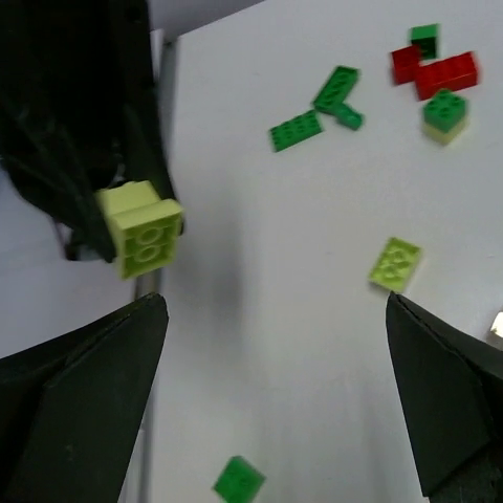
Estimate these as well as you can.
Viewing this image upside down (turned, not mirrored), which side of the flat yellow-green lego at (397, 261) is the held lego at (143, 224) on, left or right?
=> Right
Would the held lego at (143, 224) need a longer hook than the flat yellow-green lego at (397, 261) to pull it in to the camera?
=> No
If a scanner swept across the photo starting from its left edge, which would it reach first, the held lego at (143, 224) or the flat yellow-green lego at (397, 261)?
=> The held lego
